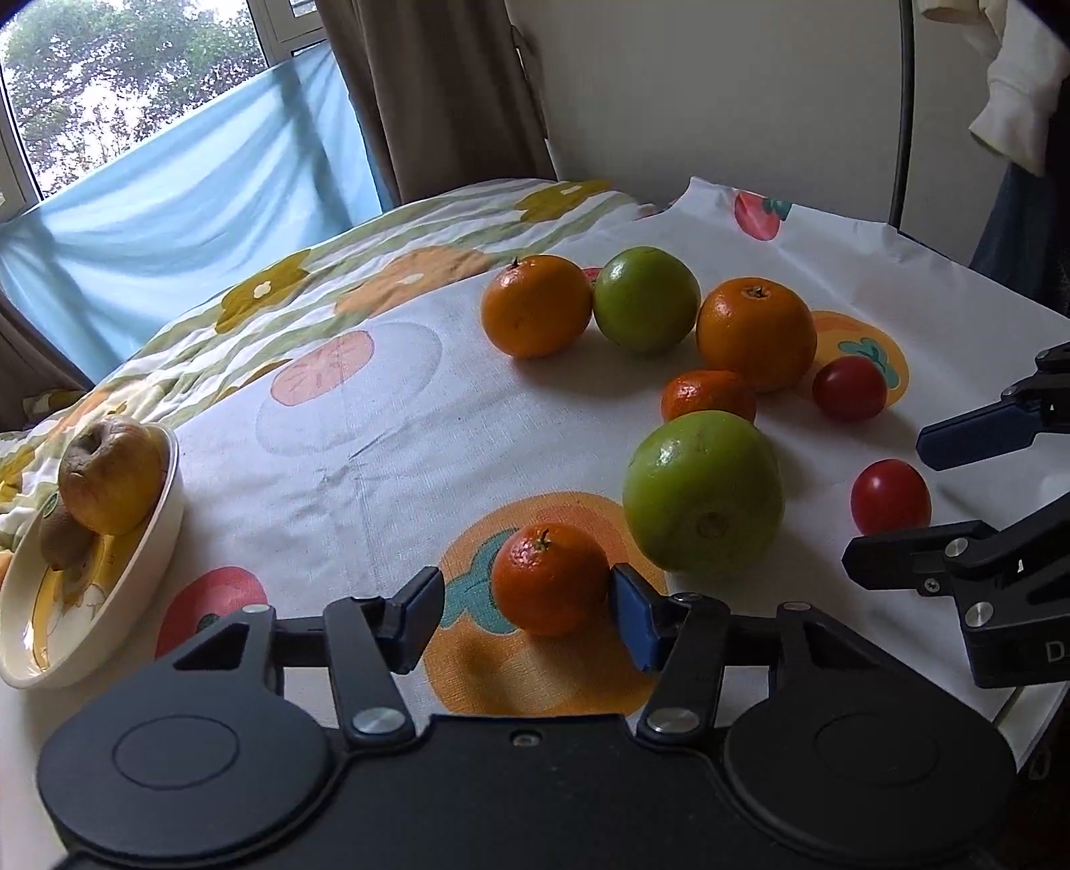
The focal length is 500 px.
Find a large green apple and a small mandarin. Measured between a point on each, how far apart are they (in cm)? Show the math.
Large green apple: at (703, 492), depth ≈ 13.7 cm
Small mandarin: at (550, 577), depth ≈ 14.3 cm
Difference across the image ≈ 5.0 cm
Depth difference = 14.3 − 13.7 = 0.6 cm
Distance = √(difference across the image² + depth difference²) = √(5.0² + 0.6²) = 5.0 cm
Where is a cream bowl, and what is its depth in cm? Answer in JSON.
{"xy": [144, 583], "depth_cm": 18.6}
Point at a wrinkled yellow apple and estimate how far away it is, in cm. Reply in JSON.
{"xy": [111, 474], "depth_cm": 20.6}
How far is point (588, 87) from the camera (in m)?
1.006
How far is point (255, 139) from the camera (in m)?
1.113
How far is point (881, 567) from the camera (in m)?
0.119
